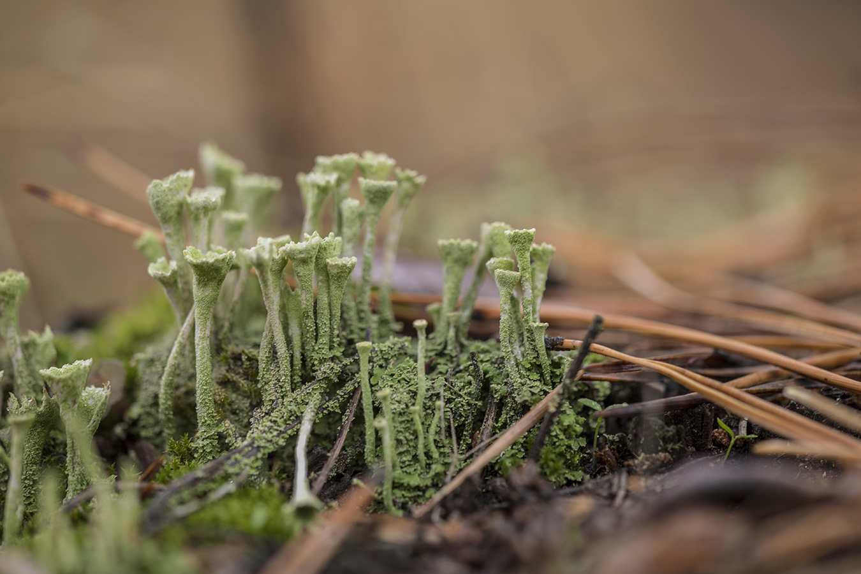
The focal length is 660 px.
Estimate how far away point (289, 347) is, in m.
0.063
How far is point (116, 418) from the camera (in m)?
0.071
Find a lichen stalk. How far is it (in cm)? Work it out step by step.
Pixel: (203, 314)
Edge pixels: (205, 460), (206, 252)
Size in pixels = sqrt((206 - 205)^2 + (460 - 252)^2) = 208 px
Actual size ≈ 1.9 cm
Distance = focal length * actual size / size in pixels = 660 * 1.9 / 208 = 6.0 cm
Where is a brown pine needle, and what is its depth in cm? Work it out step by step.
Pixel: (490, 452)
Edge pixels: (416, 517), (560, 388)
Size in pixels = sqrt((560 - 416)^2 + (517 - 388)^2) = 193 px
Actual size ≈ 1.7 cm
Distance = focal length * actual size / size in pixels = 660 * 1.7 / 193 = 5.8 cm
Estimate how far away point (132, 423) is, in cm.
7.0
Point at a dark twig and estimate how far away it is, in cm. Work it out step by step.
Pixel: (565, 387)
Edge pixels: (530, 460), (599, 315)
Size in pixels = sqrt((599 - 530)^2 + (460 - 315)^2) = 161 px
Actual size ≈ 1.4 cm
Distance = focal length * actual size / size in pixels = 660 * 1.4 / 161 = 5.7 cm
